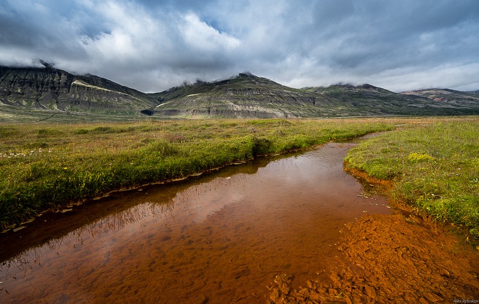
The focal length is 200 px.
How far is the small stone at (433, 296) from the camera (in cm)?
425.8
